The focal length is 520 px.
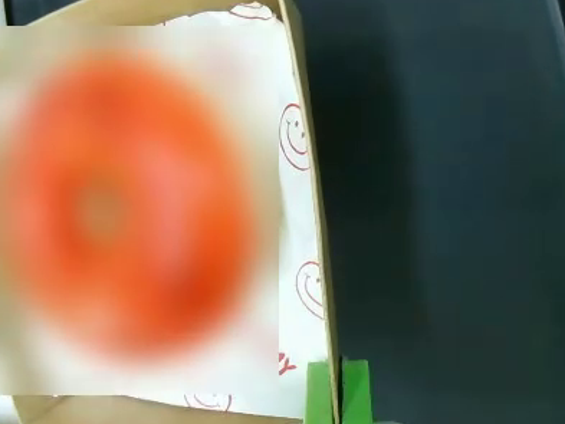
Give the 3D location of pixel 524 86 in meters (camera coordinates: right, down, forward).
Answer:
(0.094, -0.051, 0.186)

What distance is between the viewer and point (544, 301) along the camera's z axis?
197mm

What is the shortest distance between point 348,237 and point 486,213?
0.06m

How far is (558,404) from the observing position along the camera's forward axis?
20.0cm

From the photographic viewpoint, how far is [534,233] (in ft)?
0.64

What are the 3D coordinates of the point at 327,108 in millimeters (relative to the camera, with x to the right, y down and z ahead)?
(18, -43, 214)

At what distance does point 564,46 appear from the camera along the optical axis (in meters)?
0.18

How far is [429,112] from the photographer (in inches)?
7.90

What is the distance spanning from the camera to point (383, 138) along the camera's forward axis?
0.21 meters

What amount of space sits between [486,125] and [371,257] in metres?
0.07

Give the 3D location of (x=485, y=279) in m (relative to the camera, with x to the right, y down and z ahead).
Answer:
(0.085, 0.027, 0.204)

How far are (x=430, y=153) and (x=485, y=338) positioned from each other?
0.273ft

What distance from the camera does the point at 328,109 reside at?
8.40 inches

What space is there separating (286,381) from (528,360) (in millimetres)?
108

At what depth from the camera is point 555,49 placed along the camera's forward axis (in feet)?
0.59

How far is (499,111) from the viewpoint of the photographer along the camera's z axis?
19.1 centimetres

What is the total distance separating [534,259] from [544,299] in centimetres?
1.8

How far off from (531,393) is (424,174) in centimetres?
10.9
